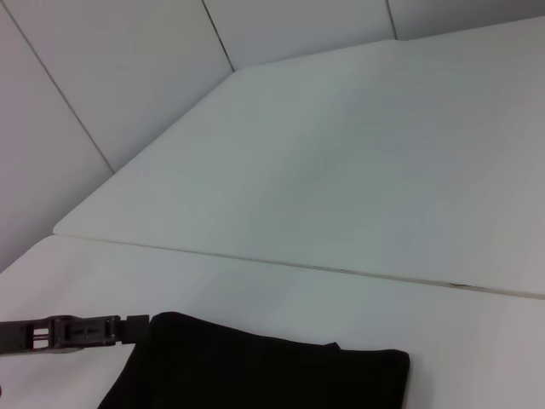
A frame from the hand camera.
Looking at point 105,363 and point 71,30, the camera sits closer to point 105,363.
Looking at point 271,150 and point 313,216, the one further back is point 271,150.
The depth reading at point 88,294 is 669 mm.
